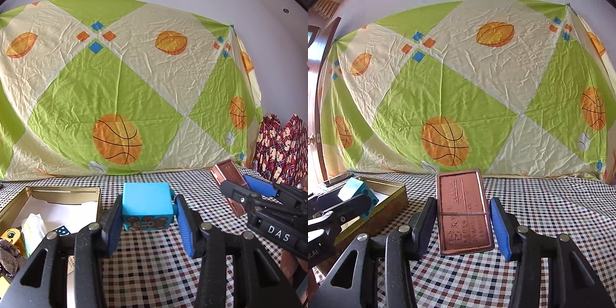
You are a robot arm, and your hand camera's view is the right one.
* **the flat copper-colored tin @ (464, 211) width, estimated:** 41 mm.
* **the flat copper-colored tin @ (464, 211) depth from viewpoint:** 110 mm.
